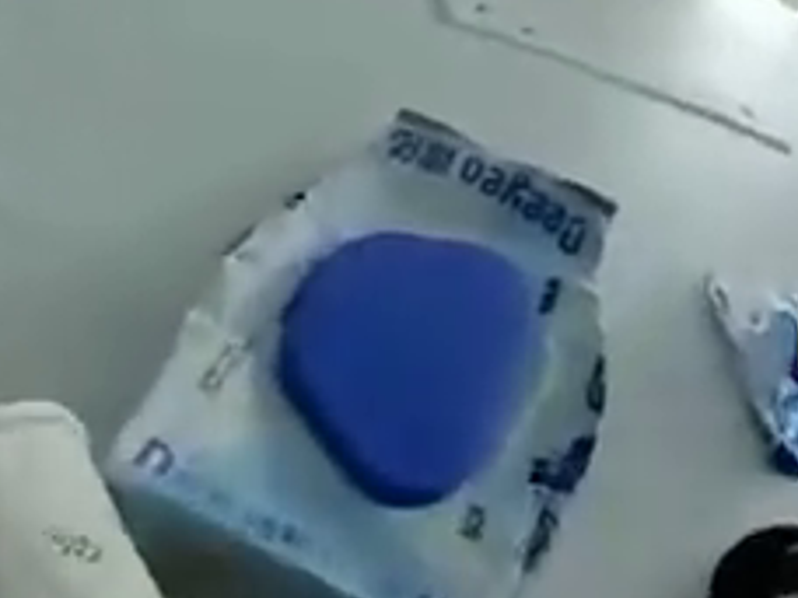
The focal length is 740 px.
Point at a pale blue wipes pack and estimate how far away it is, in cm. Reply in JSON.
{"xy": [358, 452], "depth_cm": 19.2}
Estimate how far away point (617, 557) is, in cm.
21.7
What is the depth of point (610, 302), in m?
0.298
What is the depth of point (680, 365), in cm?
29.0
